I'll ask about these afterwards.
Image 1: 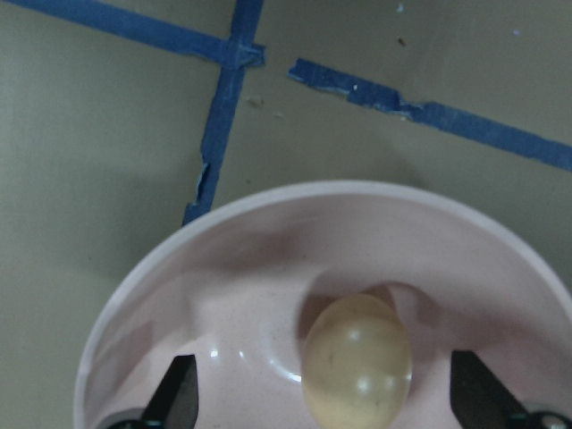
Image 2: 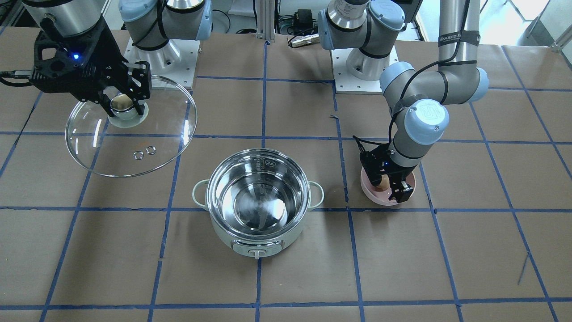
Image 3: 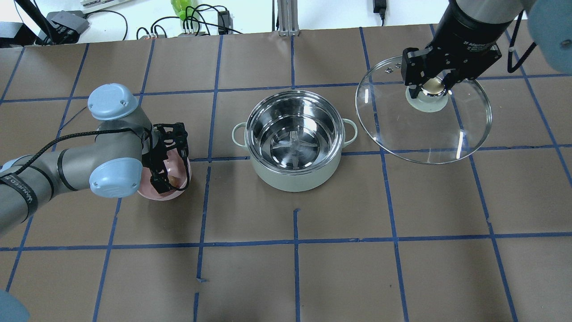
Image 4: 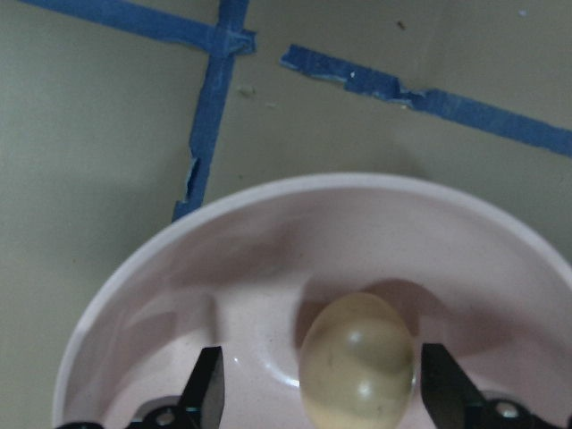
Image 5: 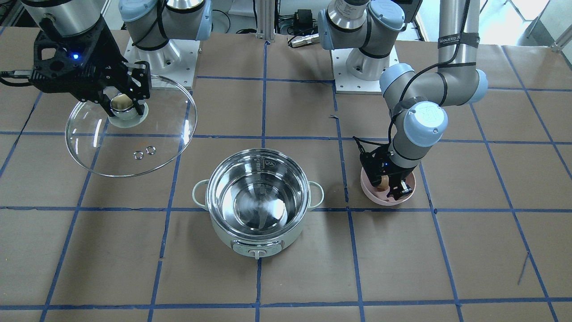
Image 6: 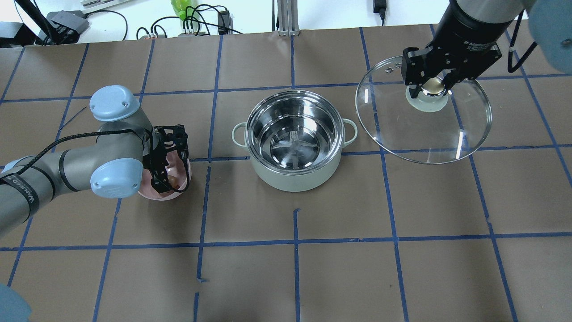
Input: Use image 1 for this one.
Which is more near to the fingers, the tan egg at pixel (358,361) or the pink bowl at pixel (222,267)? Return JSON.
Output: {"answer": "tan egg"}
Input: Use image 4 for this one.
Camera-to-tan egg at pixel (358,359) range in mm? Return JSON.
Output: {"answer_mm": 140}
